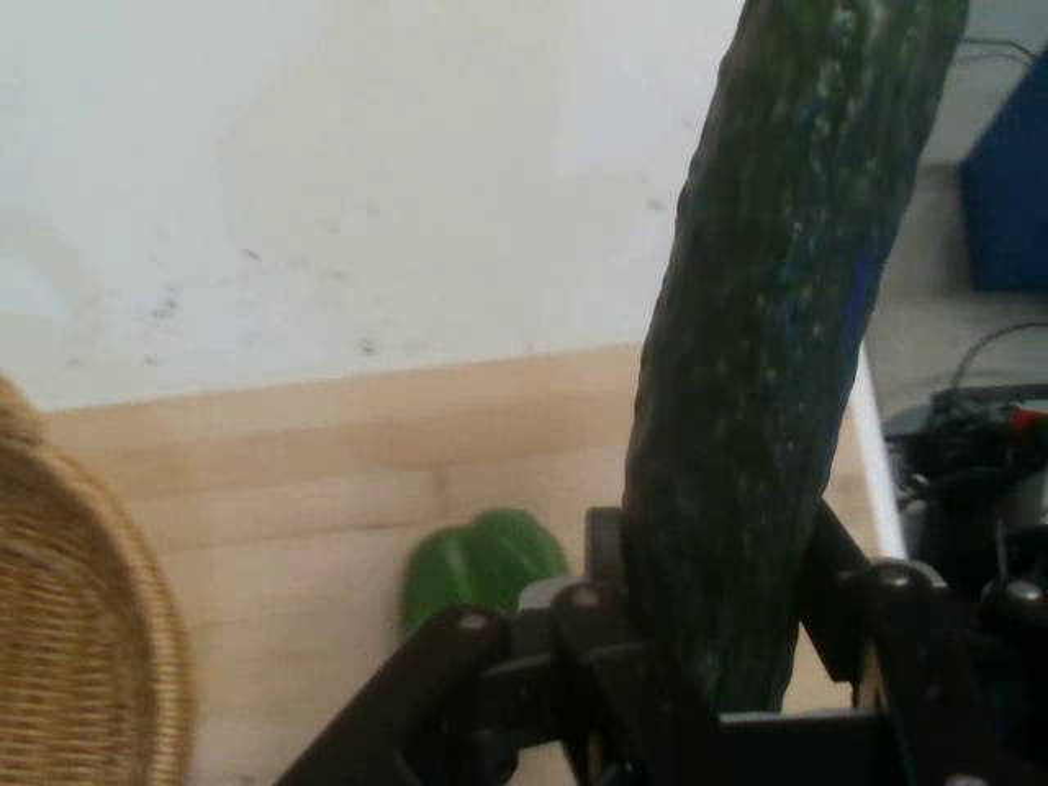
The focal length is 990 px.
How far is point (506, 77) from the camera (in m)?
0.491
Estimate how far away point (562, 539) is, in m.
0.424
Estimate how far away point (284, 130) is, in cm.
48.9
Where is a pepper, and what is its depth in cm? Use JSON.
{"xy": [483, 565], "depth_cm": 36.8}
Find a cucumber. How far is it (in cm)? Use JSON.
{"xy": [786, 362], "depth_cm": 14.6}
